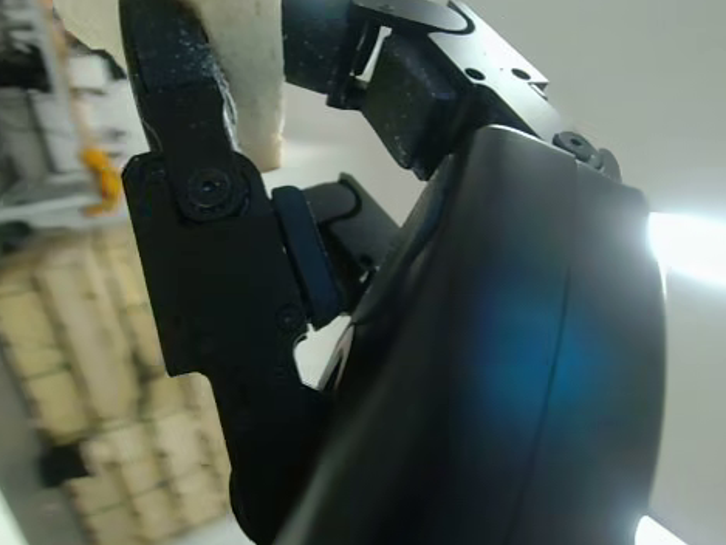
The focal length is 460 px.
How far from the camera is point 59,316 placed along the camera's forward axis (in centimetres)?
315.5

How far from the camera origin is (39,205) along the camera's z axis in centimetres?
313.4

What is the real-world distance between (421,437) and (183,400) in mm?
4037

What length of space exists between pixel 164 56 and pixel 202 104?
0.038ft

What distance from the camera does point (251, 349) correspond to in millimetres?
72

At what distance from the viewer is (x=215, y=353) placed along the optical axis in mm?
71

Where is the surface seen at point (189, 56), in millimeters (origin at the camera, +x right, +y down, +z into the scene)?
(-30, -38, 77)

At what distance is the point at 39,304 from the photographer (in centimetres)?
306.2

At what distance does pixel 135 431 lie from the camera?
11.834ft

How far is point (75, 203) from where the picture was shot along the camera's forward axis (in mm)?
3279

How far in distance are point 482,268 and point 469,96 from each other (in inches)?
1.82

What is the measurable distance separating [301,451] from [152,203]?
1.76 inches

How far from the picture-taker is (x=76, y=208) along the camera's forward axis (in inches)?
131.03

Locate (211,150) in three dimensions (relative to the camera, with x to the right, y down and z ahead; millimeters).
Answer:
(-25, -20, 74)

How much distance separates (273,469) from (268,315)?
23mm

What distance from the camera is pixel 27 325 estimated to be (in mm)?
3072

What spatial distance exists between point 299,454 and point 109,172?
12.846ft

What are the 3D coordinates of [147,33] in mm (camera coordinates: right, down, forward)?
(-38, -42, 77)
